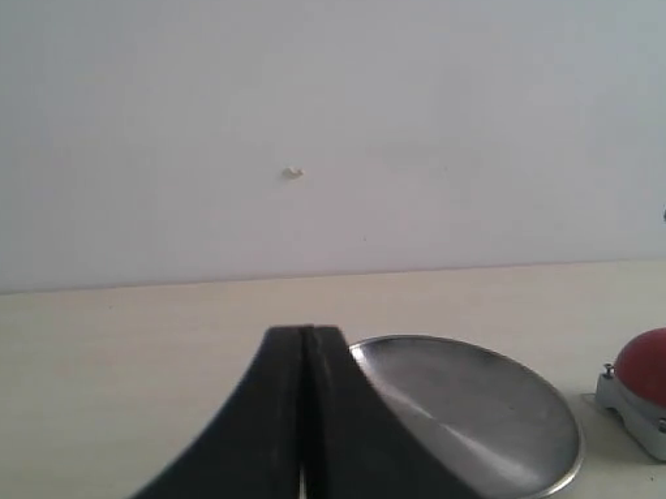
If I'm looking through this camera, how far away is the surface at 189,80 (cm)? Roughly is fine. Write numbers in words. Sixty-one centimetres
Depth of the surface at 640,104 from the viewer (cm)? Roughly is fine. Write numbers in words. Seventy-four centimetres
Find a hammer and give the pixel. Not in this picture
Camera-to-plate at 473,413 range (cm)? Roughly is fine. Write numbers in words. Fifty-one centimetres
